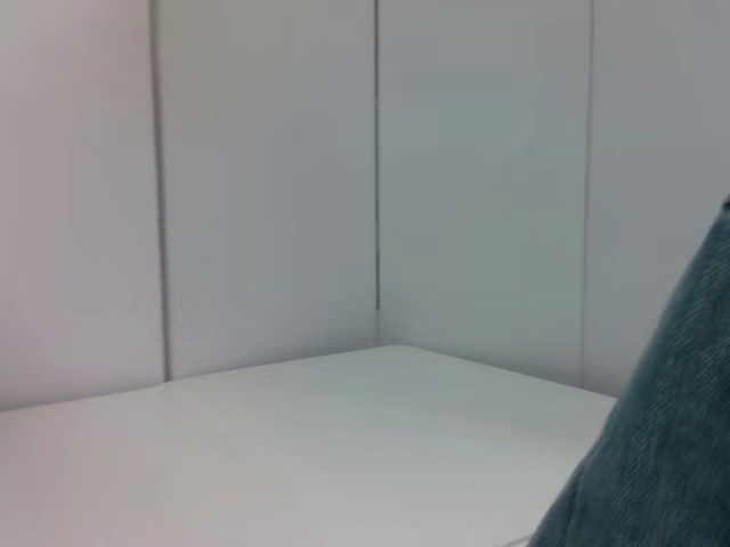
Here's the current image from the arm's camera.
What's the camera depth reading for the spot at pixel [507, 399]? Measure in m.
0.776
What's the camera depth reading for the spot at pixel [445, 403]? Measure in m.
0.760
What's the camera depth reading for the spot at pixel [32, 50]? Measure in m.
0.790
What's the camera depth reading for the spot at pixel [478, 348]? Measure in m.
0.993
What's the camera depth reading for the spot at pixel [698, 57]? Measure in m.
0.730
